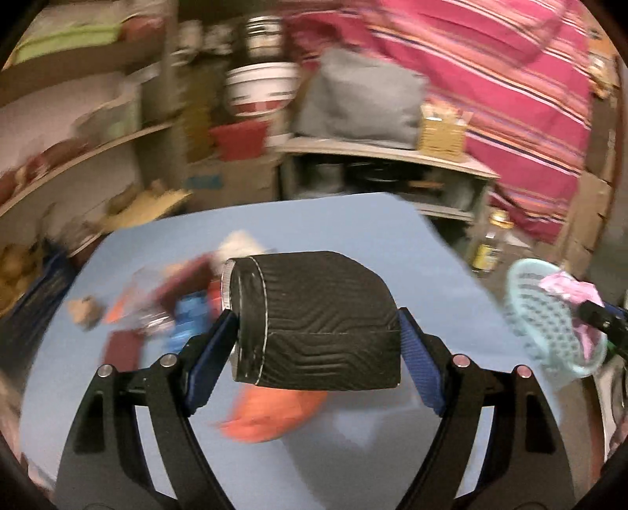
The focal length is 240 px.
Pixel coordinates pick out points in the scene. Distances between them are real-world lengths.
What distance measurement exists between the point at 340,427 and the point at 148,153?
3.286 feet

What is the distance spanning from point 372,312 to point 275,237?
1.060 feet

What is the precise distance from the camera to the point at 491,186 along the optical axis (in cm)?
66.6

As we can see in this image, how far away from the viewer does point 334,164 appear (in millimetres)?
874

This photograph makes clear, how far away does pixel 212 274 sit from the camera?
238 mm

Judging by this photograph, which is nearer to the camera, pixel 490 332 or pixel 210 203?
pixel 490 332

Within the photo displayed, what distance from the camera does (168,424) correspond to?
0.133 ft

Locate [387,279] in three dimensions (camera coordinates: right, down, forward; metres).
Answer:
(0.101, 0.041, 0.320)

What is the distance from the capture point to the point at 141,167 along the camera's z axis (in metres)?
0.753

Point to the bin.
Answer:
[550, 326]

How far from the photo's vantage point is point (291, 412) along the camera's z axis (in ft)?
0.563

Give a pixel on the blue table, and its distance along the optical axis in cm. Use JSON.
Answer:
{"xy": [353, 235], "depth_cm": 41.1}

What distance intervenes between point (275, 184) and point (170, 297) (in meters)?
0.601

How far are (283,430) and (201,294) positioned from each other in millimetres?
152

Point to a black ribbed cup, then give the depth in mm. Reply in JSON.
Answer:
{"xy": [318, 318], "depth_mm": 94}

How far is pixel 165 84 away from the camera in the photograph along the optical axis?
55.4 centimetres

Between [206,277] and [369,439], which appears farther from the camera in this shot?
[206,277]

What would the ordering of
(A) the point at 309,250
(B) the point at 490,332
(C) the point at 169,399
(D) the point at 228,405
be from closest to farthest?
(C) the point at 169,399 < (D) the point at 228,405 < (B) the point at 490,332 < (A) the point at 309,250

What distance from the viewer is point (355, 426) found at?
0.550 feet

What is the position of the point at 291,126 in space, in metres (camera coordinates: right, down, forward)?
(-0.097, -0.539, 0.960)
